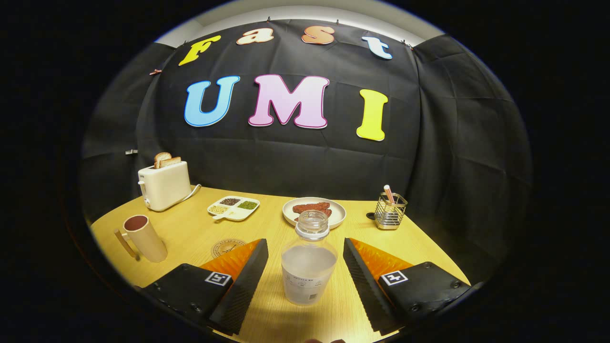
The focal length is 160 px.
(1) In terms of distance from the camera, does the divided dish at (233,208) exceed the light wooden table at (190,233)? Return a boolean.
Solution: true
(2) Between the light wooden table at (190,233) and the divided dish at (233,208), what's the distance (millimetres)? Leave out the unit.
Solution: 182
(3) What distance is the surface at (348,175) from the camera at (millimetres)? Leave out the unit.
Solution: 720
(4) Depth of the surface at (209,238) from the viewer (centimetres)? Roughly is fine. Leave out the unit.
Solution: 30
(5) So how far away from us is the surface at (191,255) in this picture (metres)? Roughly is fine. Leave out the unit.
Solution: 0.22
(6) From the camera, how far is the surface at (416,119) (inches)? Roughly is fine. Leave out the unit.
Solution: 27
